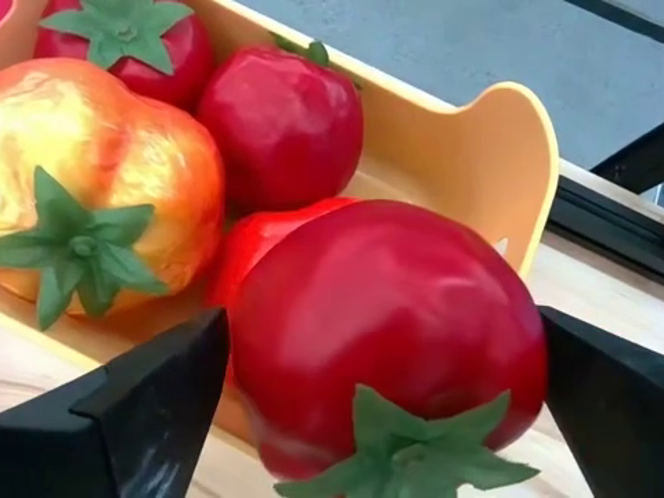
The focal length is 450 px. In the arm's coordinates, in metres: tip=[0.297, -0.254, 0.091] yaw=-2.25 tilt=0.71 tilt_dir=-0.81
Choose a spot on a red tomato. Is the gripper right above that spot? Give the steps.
Red tomato: pixel (388, 332)
Going straight down, the gripper lands at: (380, 328)
Error right in the picture ≈ -0.004 m
Error up in the picture ≈ -0.006 m
Picture right, in the arm's axes = (cos(yaw), sin(yaw)) = (cos(-2.25), sin(-2.25)) = (-0.628, -0.778)
Picture up, in the arm's axes = (-sin(yaw), cos(yaw)) = (0.778, -0.628)
Move = error right × picture right + error up × picture up = -0.004 × (-0.628, -0.778) + (-0.006) × (0.778, -0.628) = (-0.002, 0.007) m
Target = tip + move = (0.297, -0.254) + (-0.002, 0.007) = (0.295, -0.247) m
Length of the move = √((-0.002)² + 0.007²) = 0.007 m
Lined up (within 0.02 m)? 0.007 < 0.02, so yes
